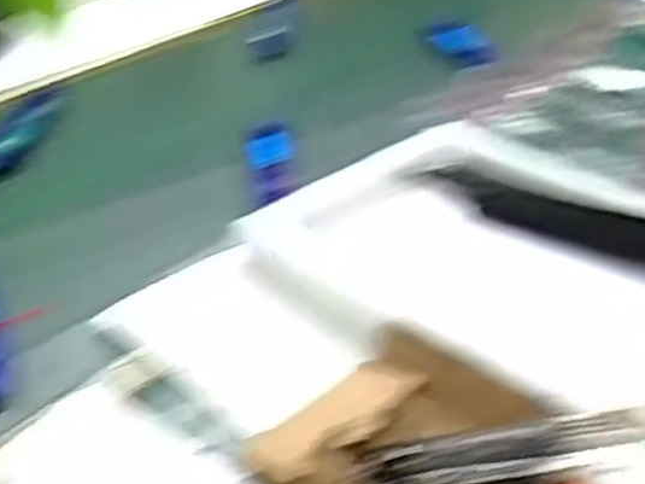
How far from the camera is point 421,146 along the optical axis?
32.78 inches

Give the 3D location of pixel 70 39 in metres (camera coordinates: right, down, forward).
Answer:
(-0.296, -0.237, 1.059)

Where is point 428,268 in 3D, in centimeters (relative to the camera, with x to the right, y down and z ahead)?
(8.8, 2.3, 80.2)

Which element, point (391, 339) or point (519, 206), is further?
point (519, 206)

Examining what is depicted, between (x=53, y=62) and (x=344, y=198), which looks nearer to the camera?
(x=344, y=198)

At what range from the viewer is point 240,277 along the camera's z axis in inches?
28.20

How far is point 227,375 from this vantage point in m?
0.667

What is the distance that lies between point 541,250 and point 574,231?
3.1cm

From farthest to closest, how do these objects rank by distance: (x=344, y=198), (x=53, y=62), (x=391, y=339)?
(x=53, y=62) → (x=344, y=198) → (x=391, y=339)

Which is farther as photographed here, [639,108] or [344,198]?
[639,108]

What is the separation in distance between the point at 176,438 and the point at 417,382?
0.524 feet

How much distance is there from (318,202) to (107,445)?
0.286 metres

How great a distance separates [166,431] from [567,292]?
36.9 centimetres

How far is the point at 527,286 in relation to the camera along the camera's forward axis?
79.1 centimetres

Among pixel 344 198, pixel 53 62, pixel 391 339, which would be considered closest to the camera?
pixel 391 339

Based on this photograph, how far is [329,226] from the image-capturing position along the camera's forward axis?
0.759 metres

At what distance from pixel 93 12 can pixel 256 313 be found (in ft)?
1.904

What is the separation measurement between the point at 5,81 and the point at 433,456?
2.271 feet

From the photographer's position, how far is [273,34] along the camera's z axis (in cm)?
113.9

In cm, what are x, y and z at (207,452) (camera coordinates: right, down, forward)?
(-7.2, 13.2, 56.6)

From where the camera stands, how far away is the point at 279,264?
0.721 metres

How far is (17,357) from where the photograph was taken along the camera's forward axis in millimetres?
626

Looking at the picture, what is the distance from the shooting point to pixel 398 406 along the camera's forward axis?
1.938ft
